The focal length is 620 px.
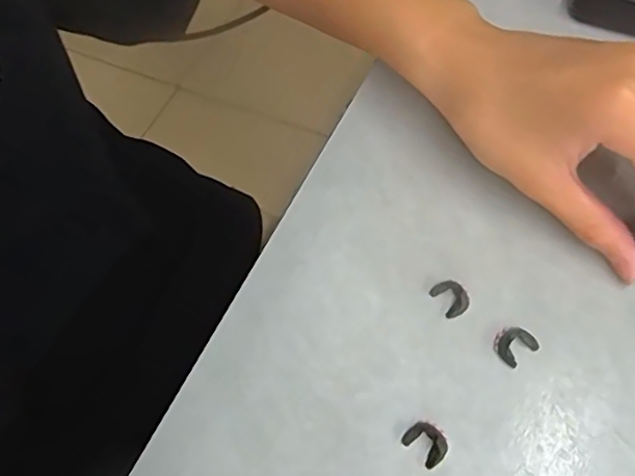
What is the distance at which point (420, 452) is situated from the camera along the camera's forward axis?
0.237 metres

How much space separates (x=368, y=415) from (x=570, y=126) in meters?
0.135

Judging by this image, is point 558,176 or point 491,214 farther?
point 491,214

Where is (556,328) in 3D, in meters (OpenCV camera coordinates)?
(0.099, 0.038, 0.256)

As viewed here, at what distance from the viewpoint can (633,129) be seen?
0.218 metres

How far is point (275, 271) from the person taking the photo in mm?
277

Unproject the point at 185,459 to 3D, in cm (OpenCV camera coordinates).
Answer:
(-5.1, 8.5, 24.0)

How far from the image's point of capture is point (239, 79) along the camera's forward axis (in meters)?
1.322

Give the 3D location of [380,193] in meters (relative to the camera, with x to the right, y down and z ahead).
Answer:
(0.030, -0.021, 0.290)

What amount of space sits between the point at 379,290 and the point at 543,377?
0.075 metres

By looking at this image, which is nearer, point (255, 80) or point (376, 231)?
point (376, 231)

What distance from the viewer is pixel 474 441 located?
0.238m

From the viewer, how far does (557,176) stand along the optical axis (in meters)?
0.252

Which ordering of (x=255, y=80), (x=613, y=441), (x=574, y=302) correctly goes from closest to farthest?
(x=613, y=441) → (x=574, y=302) → (x=255, y=80)

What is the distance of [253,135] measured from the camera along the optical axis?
132.9 cm

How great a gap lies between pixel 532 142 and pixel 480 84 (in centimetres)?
3.2

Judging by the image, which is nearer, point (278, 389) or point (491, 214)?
point (278, 389)

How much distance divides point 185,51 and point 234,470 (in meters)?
1.205

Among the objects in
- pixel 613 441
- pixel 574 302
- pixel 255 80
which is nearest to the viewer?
pixel 613 441

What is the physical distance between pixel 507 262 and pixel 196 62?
1172mm

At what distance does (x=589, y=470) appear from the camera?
0.753 feet

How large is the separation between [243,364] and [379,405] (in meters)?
0.059

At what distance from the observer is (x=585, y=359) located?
0.250 meters
